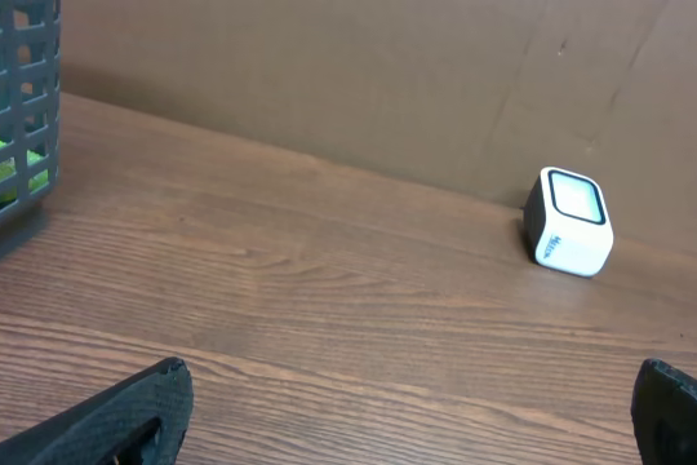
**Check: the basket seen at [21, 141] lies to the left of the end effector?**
Yes.

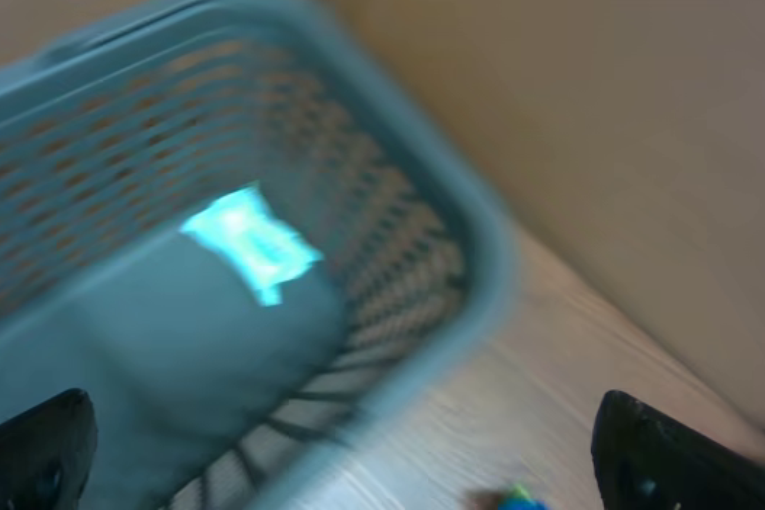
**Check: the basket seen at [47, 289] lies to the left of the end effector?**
Yes.

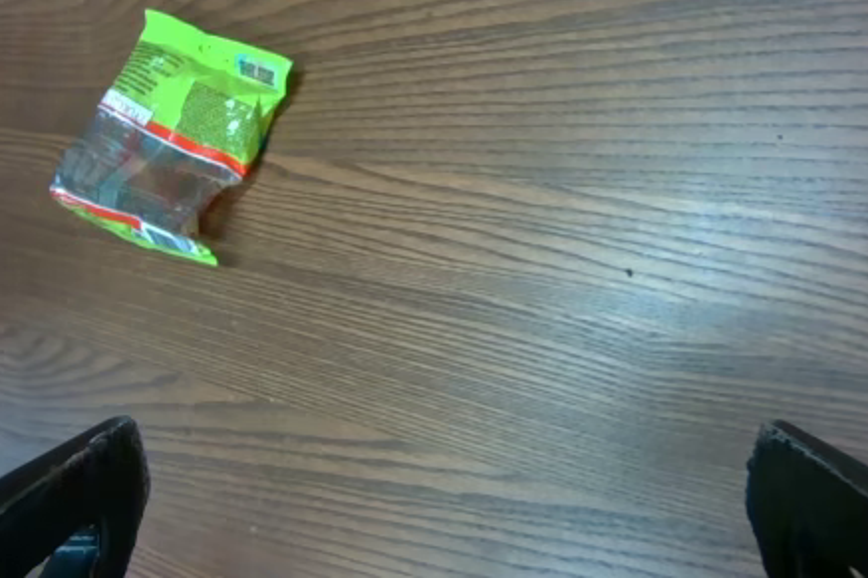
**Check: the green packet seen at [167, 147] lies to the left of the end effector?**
Yes.

